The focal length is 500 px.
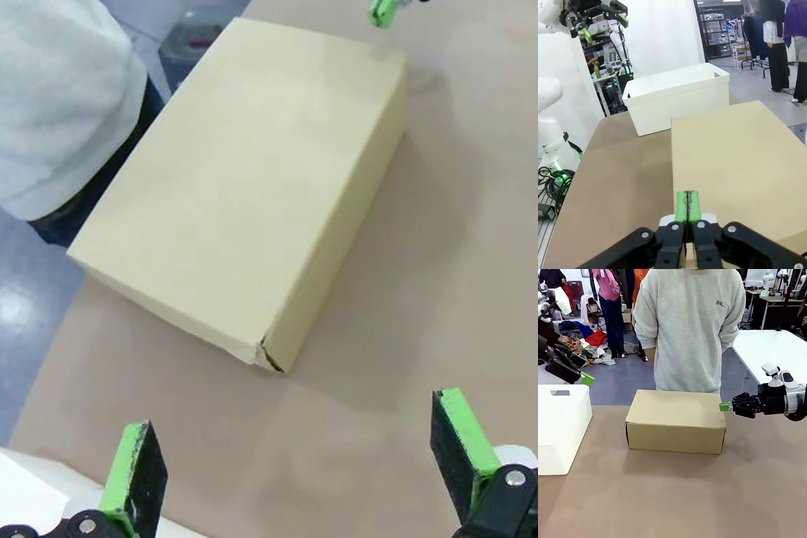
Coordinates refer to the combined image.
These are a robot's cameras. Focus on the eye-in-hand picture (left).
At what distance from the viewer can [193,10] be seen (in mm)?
1439

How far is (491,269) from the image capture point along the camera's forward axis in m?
0.50

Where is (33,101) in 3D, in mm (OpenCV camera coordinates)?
(-318, -224, 605)

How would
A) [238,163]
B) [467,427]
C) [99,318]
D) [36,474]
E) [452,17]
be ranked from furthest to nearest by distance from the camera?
[452,17], [99,318], [238,163], [36,474], [467,427]

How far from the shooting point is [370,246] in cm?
53.6

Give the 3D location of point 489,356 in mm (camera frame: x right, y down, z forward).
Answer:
(220, 89, 467)

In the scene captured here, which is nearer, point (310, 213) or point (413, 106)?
point (310, 213)

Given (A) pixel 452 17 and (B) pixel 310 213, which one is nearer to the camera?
(B) pixel 310 213

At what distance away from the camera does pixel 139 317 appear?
558mm

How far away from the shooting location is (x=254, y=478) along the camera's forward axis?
46.7 cm

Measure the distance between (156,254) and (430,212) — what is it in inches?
11.77

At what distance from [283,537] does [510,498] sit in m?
0.41

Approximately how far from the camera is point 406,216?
540mm

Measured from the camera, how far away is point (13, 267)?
6.014 feet

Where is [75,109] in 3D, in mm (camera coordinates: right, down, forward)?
(-278, -226, 662)

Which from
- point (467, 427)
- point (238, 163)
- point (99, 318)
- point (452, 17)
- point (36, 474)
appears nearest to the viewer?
point (467, 427)

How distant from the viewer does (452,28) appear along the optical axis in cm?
63.6

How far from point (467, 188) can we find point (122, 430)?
0.47 meters

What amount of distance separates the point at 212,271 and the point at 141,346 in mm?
176

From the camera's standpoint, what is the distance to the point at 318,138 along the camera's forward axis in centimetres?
45.6

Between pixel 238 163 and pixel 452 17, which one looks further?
pixel 452 17

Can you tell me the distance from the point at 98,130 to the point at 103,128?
0.036 feet

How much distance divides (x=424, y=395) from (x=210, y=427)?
8.50 inches
